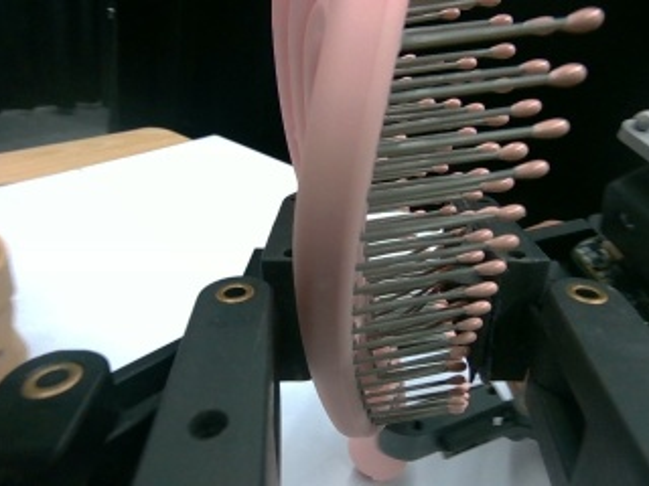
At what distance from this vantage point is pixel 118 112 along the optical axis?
1.405 m

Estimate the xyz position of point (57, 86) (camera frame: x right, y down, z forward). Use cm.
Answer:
(-125.5, -74.3, 216.6)

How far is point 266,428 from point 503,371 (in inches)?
2.37

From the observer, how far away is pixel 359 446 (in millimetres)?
211

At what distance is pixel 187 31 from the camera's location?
4.218ft

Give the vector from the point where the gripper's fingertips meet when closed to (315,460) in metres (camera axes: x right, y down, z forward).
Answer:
(-0.022, 0.107, 0.109)

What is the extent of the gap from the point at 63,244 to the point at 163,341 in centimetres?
12.2

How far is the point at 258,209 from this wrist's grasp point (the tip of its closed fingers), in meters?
0.338

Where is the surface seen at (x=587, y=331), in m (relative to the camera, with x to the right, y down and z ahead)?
(0.040, 0.014, 0.065)

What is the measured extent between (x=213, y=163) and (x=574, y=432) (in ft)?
1.603

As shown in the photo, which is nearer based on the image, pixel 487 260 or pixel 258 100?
pixel 487 260

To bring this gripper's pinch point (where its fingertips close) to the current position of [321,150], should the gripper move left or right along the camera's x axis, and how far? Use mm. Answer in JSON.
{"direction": "left", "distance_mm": 19}

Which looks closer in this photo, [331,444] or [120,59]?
[331,444]

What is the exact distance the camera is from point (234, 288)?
0.260 ft

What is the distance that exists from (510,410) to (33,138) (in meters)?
2.246

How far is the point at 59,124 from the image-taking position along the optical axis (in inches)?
82.88

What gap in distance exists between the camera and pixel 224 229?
39.0cm

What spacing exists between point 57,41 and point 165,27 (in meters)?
1.101

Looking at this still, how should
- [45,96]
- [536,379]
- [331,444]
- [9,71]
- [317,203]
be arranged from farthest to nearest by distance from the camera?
1. [45,96]
2. [9,71]
3. [331,444]
4. [536,379]
5. [317,203]

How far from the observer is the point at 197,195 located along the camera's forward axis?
43.6 cm

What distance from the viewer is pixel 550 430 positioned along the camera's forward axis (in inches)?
2.86

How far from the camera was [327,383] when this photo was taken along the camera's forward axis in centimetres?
7.8

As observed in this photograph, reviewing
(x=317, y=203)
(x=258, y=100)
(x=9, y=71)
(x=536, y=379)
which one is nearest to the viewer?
(x=317, y=203)

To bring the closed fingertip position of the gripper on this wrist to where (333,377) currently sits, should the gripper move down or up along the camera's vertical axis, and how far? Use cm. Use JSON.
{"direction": "down", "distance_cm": 2.1}

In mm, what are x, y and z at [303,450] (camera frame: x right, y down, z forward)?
(-10, 105, 223)

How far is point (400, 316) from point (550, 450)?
0.035 metres
